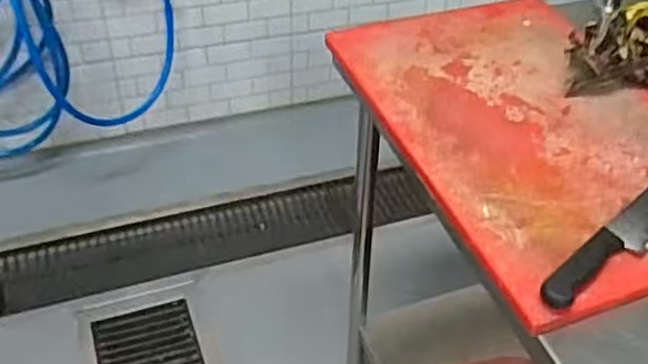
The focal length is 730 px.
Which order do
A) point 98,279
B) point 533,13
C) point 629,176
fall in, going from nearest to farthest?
point 629,176 → point 533,13 → point 98,279

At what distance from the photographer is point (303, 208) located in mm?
2094

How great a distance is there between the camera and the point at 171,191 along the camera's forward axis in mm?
2374

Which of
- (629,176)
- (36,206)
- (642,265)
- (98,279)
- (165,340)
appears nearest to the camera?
(642,265)

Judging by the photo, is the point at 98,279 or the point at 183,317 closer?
the point at 183,317

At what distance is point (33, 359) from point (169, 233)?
0.50 metres

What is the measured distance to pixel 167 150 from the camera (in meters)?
2.30

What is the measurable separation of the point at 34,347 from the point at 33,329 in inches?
2.40

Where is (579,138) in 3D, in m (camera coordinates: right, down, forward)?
(0.333, -0.057, 0.926)

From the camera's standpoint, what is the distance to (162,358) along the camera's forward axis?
172.0 cm

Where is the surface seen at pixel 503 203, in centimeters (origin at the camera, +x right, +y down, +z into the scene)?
(20.7, 2.4, 82.3)

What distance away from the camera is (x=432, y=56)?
106.4cm

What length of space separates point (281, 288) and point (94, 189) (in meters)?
0.85

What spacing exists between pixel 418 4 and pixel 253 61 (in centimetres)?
55.3

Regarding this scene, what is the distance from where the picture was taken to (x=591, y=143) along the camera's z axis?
3.015 feet

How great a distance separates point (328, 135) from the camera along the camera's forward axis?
8.052 ft

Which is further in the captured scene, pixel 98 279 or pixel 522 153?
pixel 98 279

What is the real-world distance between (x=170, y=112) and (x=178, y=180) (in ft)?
0.90

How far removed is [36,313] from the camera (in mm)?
1845

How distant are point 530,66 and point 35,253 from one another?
1434 millimetres

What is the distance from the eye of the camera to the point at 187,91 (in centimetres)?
216.9

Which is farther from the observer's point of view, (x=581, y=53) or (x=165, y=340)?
(x=165, y=340)

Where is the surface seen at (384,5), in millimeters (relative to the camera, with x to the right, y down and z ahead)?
(189, -545, 2256)
